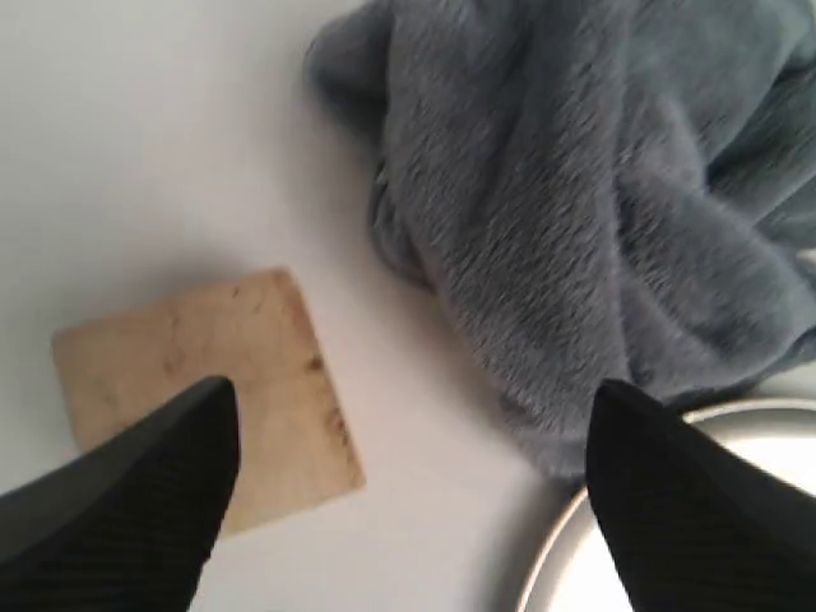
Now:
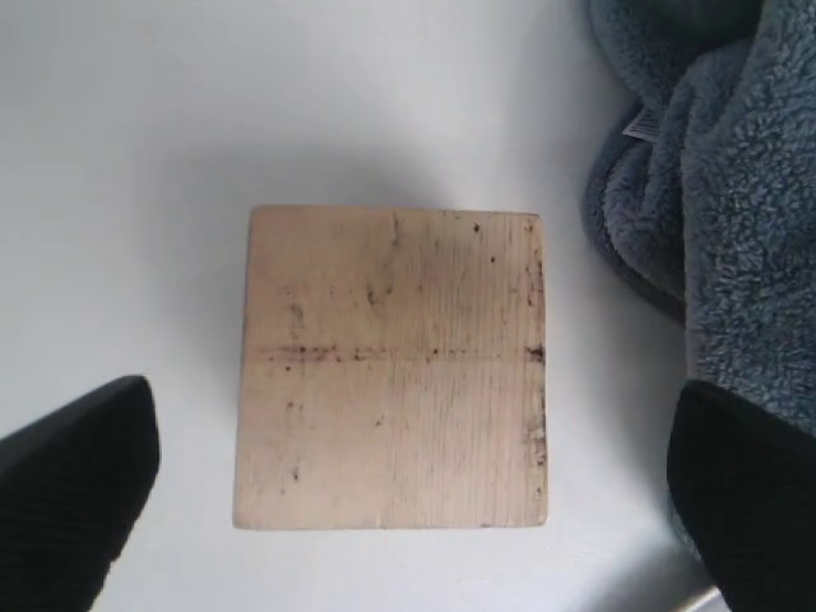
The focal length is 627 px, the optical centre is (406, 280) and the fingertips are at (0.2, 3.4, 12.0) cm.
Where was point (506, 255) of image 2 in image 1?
[265, 303]
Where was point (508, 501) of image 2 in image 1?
[329, 477]
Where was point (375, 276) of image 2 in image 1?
[166, 352]
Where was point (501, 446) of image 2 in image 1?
[309, 440]
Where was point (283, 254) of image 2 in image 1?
[87, 360]
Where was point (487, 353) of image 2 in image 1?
[274, 379]
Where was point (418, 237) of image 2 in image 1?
[191, 313]
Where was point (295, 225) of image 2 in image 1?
[89, 336]
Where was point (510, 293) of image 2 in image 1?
[278, 330]
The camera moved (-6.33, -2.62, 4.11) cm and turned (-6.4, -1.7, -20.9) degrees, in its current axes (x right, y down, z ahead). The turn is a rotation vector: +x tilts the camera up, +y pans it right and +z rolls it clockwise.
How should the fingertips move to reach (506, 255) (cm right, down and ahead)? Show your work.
Same point in image 1: (265, 303)
Lens distortion: small
Corrected for the turn = (265, 303) rotated by (6.4, 1.7, 20.9) degrees = (297, 186)
Disparity in x = 297 - 506 = -209 px
Pixels from centre = 297 - 406 = -109 px
Depth = (focal length × move right - pixels from centre × move ahead) / disparity = (627 × (-6.33) - (-109) × 4.11) / (-209) = (-3968.91 - (-447.99)) / (-209) = -3520.92 / (-209) = 16.8 cm
Right of the camera = (x - centre x) × depth / focal length = (506 - 406) × 16.8 / 627 = 2.7 cm
Down from the camera = (y - centre y) × depth / focal length = (255 - 280) × 16.8 / 627 = -0.7 cm
From the fingertips = (right, down, depth) - fingertips = (2.7, -0.7, 16.8) - (0.2, 3.4, 12.0) = (2.5, -4.1, 4.8) cm
Between the fingers? no
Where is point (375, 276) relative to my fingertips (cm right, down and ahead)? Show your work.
Same point in image 1: (166, 352)
Lens distortion: small
Corrected for the turn = (166, 352) rotated by (6.4, 1.7, 20.9) degrees = (189, 197)
Disparity in x = 189 - 375 = -186 px
Pixels from centre = 189 - 406 = -217 px
Depth = (focal length × move right - pixels from centre × move ahead) / disparity = (627 × (-6.33) - (-217) × 4.11) / (-186) = (-3968.91 - (-891.87)) / (-186) = -3077.04 / (-186) = 16.5 cm
Right of the camera = (x - centre x) × depth / focal length = (375 - 406) × 16.5 / 627 = -0.8 cm
Down from the camera = (y - centre y) × depth / focal length = (276 - 280) × 16.5 / 627 = -0.1 cm
From the fingertips = (right, down, depth) - fingertips = (-0.8, -0.1, 16.5) - (0.2, 3.4, 12.0) = (-1.0, -3.5, 4.5) cm
Between the fingers? no
